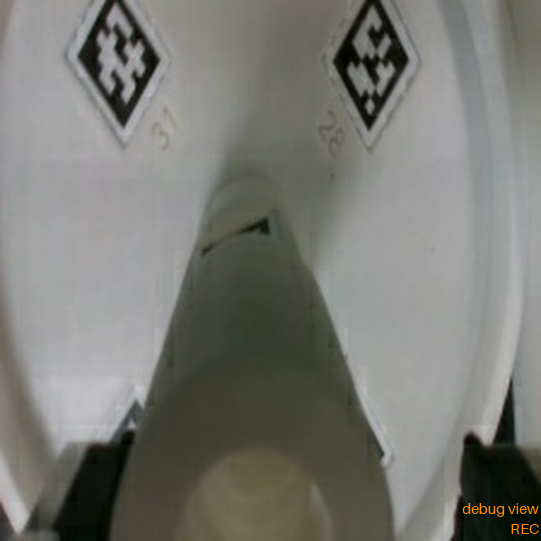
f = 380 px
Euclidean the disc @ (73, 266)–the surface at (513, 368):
17.2 cm
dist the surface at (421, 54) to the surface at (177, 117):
8.8 cm
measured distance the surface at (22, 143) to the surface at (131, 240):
4.0 cm
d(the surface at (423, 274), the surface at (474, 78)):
4.4 cm
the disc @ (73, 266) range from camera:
14.2 cm
